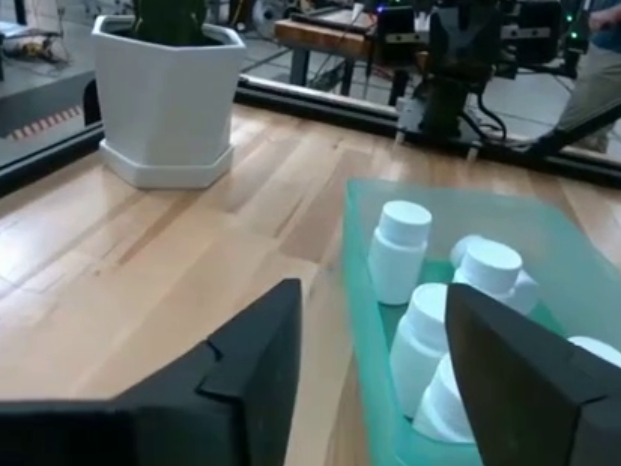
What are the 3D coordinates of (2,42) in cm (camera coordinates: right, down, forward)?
(-228.4, -141.5, 368.3)

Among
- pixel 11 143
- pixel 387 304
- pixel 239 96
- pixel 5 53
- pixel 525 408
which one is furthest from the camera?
pixel 5 53

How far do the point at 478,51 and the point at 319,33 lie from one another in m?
1.353

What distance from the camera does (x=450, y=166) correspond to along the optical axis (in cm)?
66.0

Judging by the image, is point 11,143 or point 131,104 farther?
point 11,143

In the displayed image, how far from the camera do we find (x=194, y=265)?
38.4cm

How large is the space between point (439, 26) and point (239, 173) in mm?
265

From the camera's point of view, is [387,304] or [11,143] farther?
[11,143]

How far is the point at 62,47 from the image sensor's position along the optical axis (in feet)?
13.729

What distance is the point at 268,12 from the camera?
554.5 cm

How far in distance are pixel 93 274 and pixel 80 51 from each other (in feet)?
14.879

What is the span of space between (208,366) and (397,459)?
163mm

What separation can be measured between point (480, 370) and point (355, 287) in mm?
247

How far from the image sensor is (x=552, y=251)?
15.90 inches

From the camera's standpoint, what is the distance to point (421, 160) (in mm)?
669

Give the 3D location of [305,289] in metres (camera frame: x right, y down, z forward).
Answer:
(-0.003, 0.043, 0.375)

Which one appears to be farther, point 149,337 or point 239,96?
point 239,96

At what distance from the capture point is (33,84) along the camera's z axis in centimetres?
340.4

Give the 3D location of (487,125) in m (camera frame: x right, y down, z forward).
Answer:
(0.268, -0.162, 0.716)

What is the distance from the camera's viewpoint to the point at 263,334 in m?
0.078

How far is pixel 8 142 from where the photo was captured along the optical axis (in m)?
2.566

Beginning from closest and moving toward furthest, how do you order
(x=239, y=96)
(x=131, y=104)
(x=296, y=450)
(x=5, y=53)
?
(x=296, y=450) < (x=131, y=104) < (x=239, y=96) < (x=5, y=53)

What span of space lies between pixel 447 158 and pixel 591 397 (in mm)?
664
